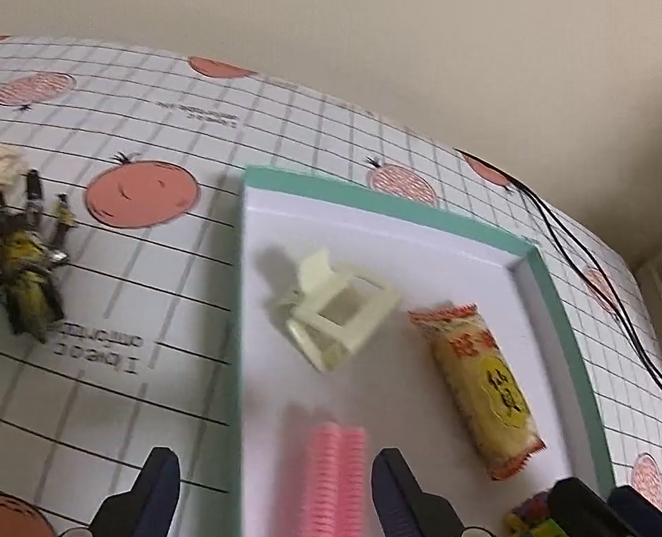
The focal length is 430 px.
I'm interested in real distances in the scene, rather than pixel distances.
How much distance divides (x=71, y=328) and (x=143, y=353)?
3.7cm

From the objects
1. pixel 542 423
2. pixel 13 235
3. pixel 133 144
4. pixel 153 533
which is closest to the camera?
pixel 153 533

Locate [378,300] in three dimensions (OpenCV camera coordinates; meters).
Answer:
(0.023, 0.015, 0.200)

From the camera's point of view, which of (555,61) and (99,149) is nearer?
(99,149)

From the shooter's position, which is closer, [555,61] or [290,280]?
[290,280]

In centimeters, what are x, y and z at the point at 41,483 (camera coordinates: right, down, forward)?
(-11.2, 8.0, 12.0)

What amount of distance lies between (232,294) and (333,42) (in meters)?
0.34

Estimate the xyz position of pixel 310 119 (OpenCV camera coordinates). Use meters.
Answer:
(-0.014, -0.133, 0.361)

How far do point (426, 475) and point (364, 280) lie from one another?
0.10 metres

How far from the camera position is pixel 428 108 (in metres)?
0.46

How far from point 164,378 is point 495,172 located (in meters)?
0.41

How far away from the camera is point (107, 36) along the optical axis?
0.38 m

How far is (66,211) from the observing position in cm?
18.7

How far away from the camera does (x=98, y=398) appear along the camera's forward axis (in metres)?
0.15

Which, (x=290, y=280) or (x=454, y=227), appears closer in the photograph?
(x=290, y=280)

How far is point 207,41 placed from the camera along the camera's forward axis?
0.40 m

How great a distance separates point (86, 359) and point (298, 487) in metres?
0.11

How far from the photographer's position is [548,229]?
403 mm

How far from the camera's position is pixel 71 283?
182 millimetres

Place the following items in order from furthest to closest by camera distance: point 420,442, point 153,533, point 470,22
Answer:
point 470,22
point 420,442
point 153,533

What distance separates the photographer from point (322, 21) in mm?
397

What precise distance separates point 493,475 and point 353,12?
42.8 centimetres

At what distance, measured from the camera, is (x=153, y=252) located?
0.21 meters
